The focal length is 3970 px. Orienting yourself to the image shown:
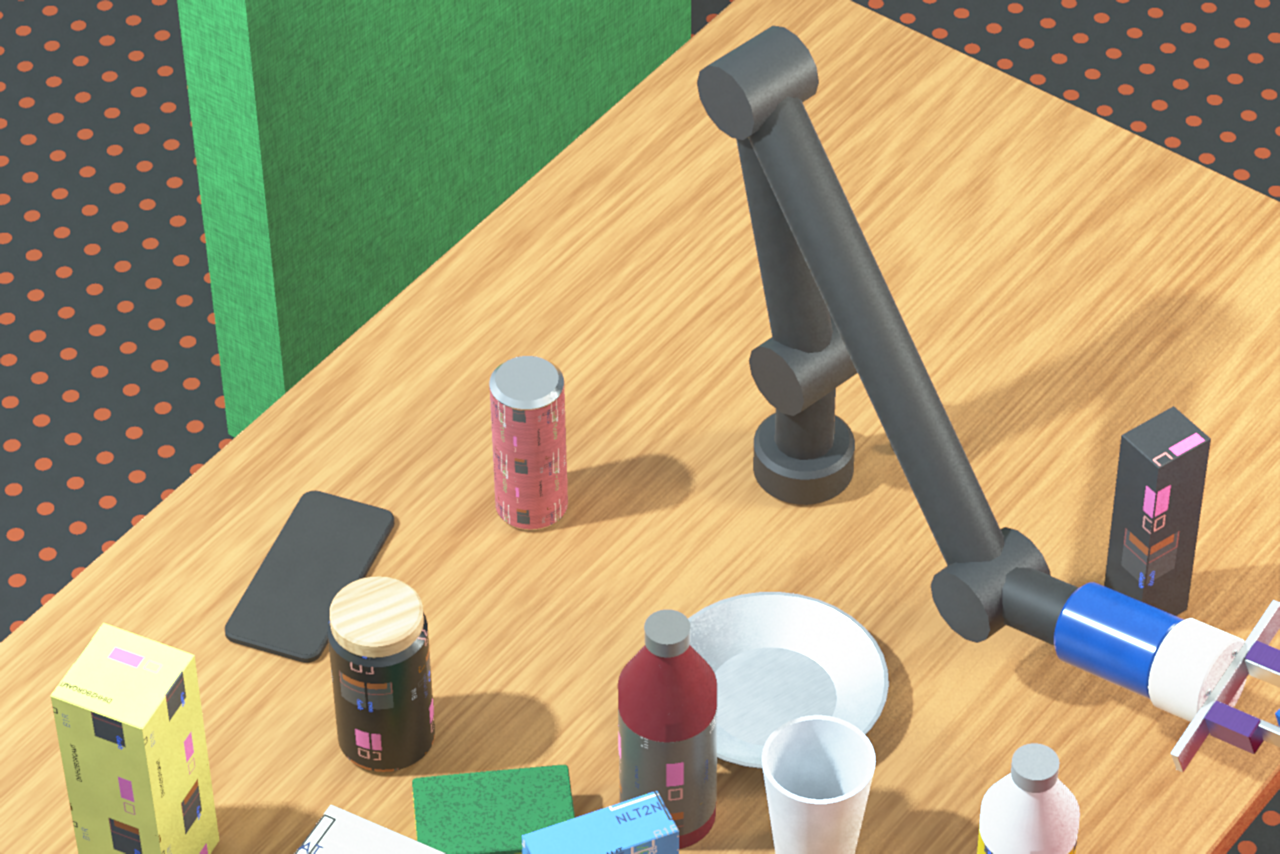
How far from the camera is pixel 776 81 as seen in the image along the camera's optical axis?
2.68 meters

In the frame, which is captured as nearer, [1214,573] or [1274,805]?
[1214,573]

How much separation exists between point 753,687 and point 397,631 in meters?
0.28

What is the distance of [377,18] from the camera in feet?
12.90

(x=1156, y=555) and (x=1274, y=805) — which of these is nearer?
(x=1156, y=555)

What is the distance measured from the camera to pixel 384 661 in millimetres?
2642

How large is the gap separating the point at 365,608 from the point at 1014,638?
477 mm

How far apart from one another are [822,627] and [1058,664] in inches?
6.61

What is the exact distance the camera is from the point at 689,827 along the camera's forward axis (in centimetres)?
266.7

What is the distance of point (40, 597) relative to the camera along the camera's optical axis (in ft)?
13.36

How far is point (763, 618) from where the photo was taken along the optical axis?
2.81 metres

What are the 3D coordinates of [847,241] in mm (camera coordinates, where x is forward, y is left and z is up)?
(2693, -141, 126)

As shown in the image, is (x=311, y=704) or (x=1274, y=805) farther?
(x=1274, y=805)

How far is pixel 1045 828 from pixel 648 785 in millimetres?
275

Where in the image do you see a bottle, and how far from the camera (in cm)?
(1029, 808), 252.3 cm

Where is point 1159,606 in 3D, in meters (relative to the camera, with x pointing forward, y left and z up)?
(2.798, -0.367, -0.127)

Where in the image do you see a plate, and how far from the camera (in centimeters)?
[785,667], 278.7 centimeters

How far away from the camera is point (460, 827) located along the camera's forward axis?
2651 millimetres

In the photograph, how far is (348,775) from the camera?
2727mm
